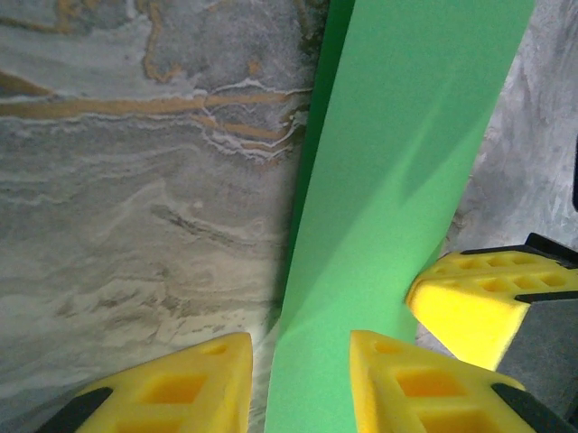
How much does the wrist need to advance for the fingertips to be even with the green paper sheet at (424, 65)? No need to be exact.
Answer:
0.04 metres
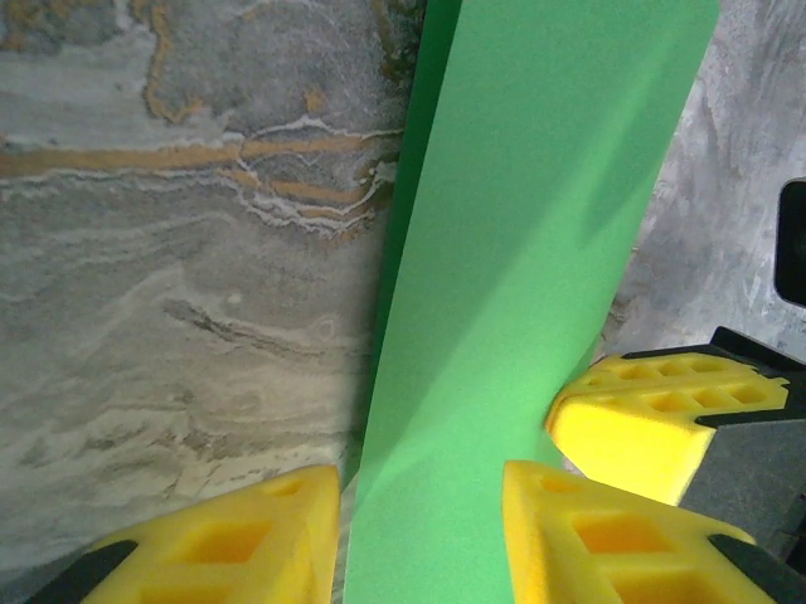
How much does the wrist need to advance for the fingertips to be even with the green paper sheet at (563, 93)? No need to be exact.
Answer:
0.04 metres
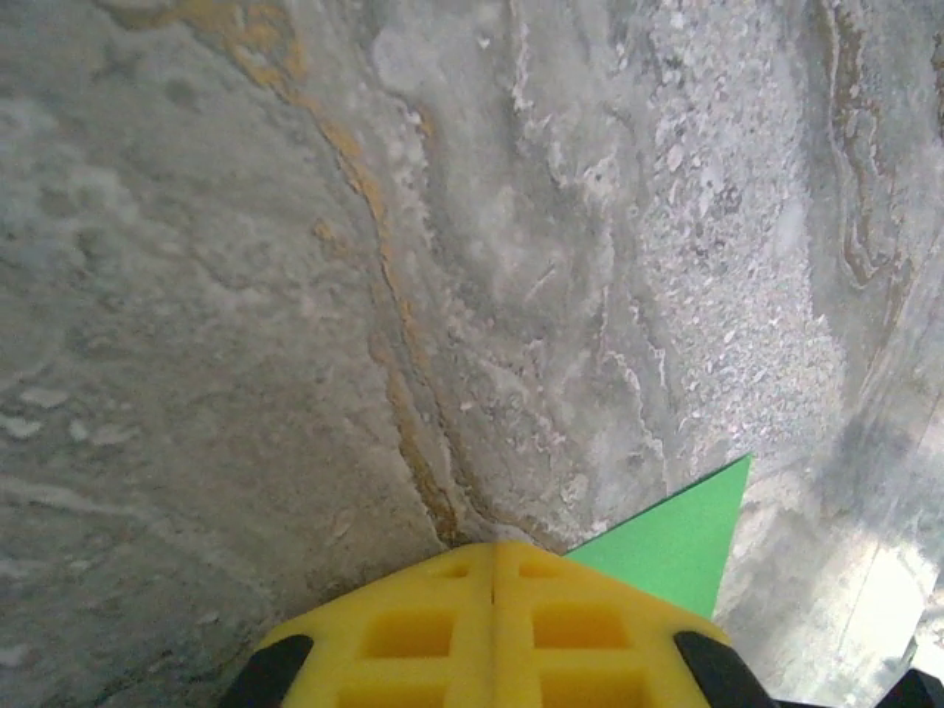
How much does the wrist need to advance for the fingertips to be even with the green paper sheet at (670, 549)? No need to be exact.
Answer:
0.04 metres
